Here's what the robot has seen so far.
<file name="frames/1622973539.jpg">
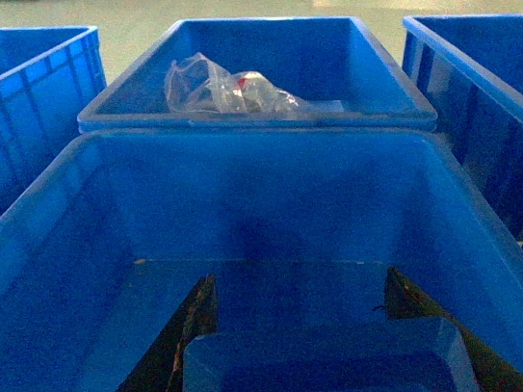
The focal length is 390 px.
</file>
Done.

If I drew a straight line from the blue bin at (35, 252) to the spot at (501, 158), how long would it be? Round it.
That's roughly 0.45 meters.
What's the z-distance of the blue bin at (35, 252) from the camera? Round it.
0.27 meters from the camera.
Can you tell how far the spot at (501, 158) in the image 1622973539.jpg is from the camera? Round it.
Maybe 0.41 meters.
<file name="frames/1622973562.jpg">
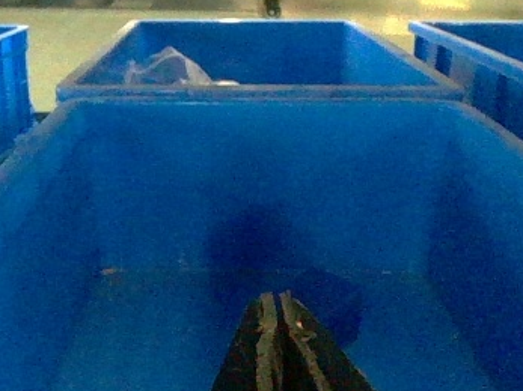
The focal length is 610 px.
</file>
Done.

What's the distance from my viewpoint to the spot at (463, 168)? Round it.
Approximately 0.46 meters.
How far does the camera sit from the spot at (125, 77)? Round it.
0.71 meters or so.
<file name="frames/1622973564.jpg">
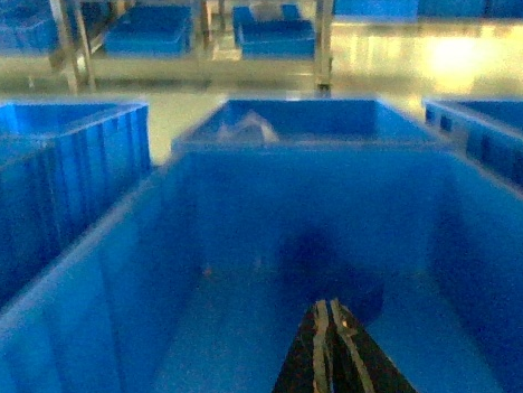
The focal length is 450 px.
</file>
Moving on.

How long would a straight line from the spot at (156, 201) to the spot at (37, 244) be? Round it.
approx 0.22 meters
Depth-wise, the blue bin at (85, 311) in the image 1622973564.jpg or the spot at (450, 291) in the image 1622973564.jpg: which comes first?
The closer one is the blue bin at (85, 311) in the image 1622973564.jpg.
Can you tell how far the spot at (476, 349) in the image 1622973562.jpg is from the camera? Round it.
Close to 0.44 meters.
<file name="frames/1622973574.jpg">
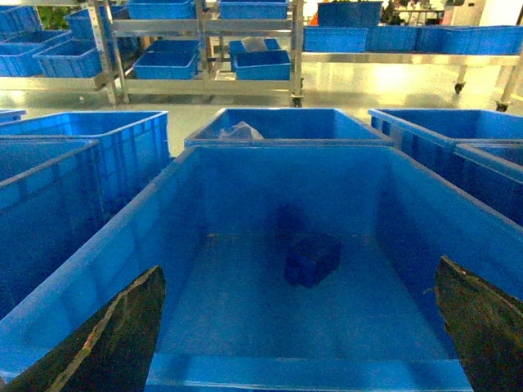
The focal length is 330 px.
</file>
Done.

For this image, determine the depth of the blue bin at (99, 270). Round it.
0.23 meters, roughly.
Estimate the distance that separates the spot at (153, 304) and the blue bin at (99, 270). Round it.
Around 0.16 meters, point to point.
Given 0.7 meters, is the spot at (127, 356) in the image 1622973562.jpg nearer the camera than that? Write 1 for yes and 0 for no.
1
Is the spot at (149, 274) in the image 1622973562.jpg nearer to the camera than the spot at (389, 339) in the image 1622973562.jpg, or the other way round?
The spot at (389, 339) in the image 1622973562.jpg is closer.
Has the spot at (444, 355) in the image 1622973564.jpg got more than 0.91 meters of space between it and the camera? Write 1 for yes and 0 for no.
0
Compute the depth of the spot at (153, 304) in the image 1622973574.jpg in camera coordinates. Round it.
Roughly 0.09 meters from the viewpoint.
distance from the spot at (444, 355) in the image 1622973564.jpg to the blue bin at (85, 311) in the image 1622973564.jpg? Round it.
roughly 0.31 meters
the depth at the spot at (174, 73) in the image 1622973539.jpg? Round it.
The spot at (174, 73) in the image 1622973539.jpg sits about 0.63 meters away.
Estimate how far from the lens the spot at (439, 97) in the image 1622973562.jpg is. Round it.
Somewhere near 0.50 meters.
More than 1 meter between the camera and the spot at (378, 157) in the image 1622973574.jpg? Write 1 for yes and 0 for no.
0
